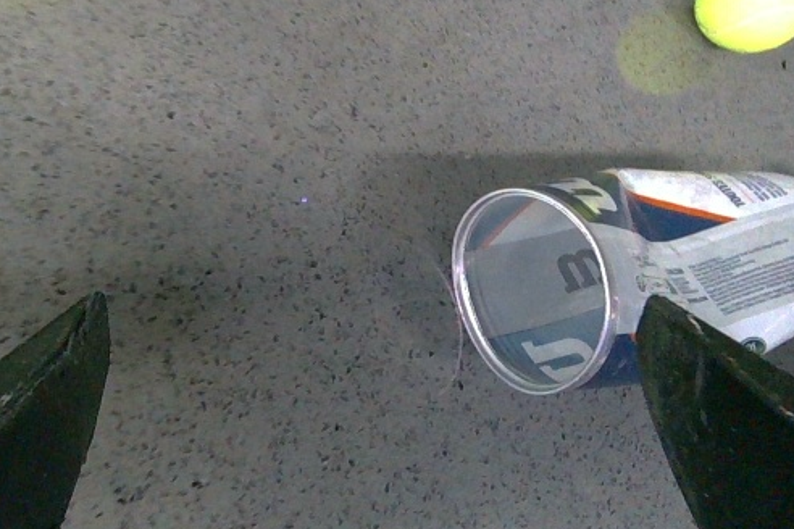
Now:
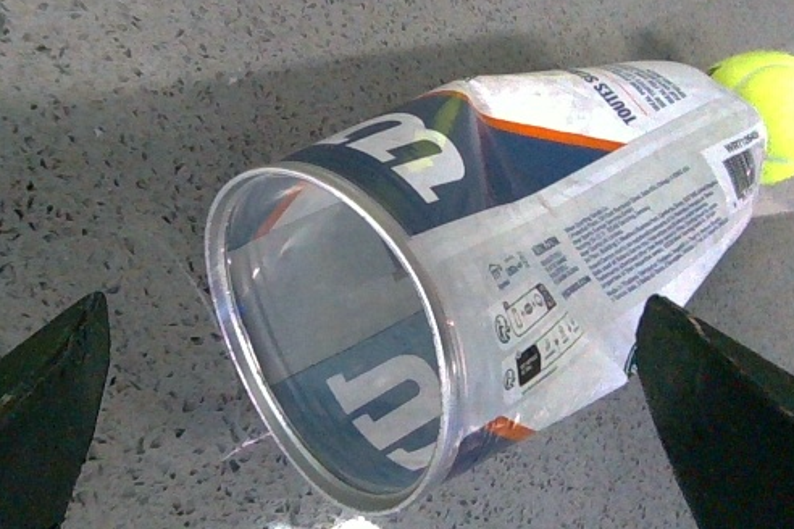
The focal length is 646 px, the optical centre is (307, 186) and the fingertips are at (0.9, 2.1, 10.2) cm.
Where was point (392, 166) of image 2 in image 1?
[577, 201]
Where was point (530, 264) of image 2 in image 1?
[662, 279]
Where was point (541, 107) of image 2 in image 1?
[671, 190]
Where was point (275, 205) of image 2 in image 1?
[496, 228]
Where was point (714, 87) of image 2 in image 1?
out of view
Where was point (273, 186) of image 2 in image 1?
[503, 207]
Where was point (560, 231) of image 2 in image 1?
[685, 266]
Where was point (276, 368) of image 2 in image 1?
[489, 330]
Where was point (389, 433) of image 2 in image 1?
[563, 375]
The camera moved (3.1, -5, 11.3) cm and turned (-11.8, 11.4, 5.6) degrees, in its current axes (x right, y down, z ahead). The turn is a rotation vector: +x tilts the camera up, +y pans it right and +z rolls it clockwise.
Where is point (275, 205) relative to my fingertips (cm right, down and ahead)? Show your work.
In image 1: (496, 228)
Lens distortion: small
Corrected for the turn = (496, 228) rotated by (11.8, -11.4, -5.6) degrees = (360, 83)
Shift in y = 83 - 205 = -122 px
Pixels from centre = 83 - 186 = -103 px
Depth = (focal length * move down - pixels from centre * move ahead) / shift = (646 * (-5) - (-103) * 11.3) / (-122) = (-3230 - (-1163.9)) / (-122) = -2066.1 / (-122) = 16.9 cm
Right of the camera = (x - centre x) * depth / focal length = (275 - 307) * 16.9 / 646 = -0.8 cm
Down from the camera = (y - centre y) * depth / focal length = (205 - 186) * 16.9 / 646 = 0.5 cm
Offset = (right, down, depth) - fingertips = (-0.8, 0.5, 16.9) - (0.9, 2.1, 10.2) = (-1.7, -1.6, 6.7) cm
Would closing now pinch that exact spot? no
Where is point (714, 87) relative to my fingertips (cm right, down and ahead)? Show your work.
In image 1: out of view, so can't triangulate
Estimated depth ≈ 23.2 cm
Right of the camera ≈ 14.8 cm
Down from the camera ≈ -3.6 cm
Offset = (right, down, depth) - fingertips = (14.8, -3.6, 23.2) - (0.9, 2.1, 10.2) = (13.9, -5.7, 13.0) cm
Would closing now pinch that exact spot? no
